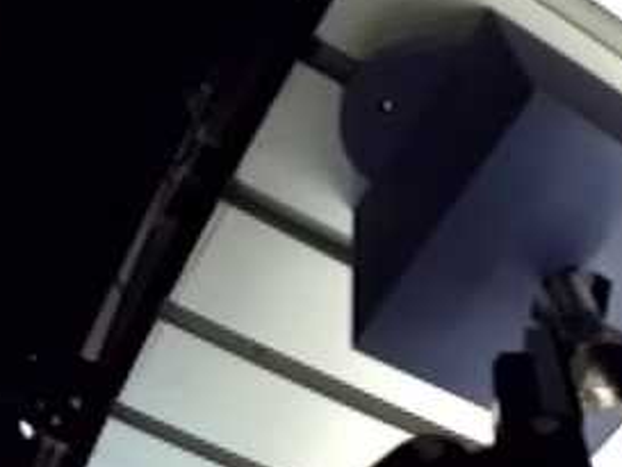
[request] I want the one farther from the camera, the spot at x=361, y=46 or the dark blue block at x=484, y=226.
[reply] The spot at x=361, y=46, it's more distant.
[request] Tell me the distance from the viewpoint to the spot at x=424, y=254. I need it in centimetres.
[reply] 19.2 cm.
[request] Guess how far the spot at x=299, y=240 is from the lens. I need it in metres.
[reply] Roughly 0.272 m from the viewpoint.
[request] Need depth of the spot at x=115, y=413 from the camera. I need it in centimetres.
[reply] I'd estimate 31.3 cm.
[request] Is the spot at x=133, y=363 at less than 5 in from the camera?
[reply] no
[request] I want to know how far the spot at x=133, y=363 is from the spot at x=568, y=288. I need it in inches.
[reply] Best guess: 6.5 in.
